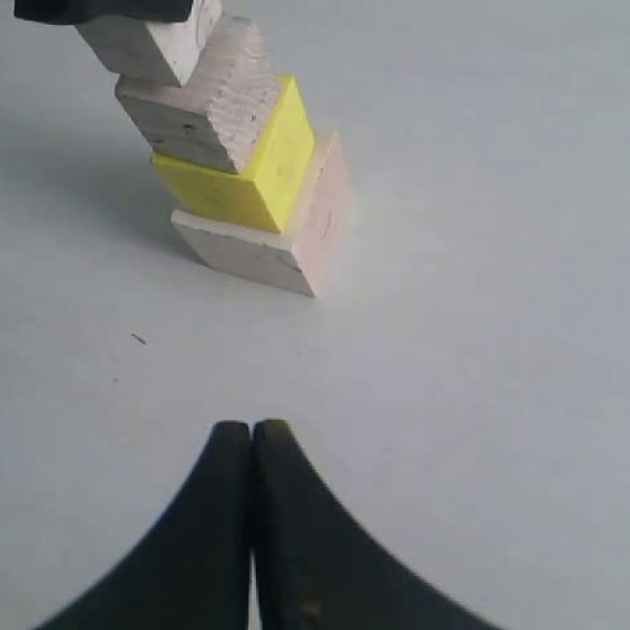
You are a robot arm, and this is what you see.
<question>how much do we translate the arm in the plane at right angles to the fingers to target the yellow cube seen at [255, 197]
Report lengths in millimeters.</question>
<answer>right by 7 millimetres, then up by 4 millimetres</answer>
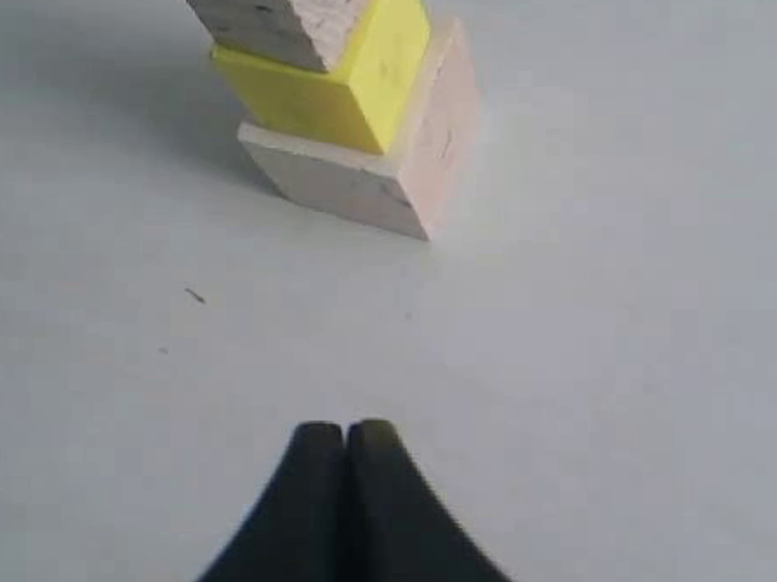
<question>how much do we translate the arm in the plane at right angles to the fingers to target the grainy wood cube seen at [296, 21]
Report lengths in millimeters.</question>
<answer>left by 12 millimetres, then up by 45 millimetres</answer>
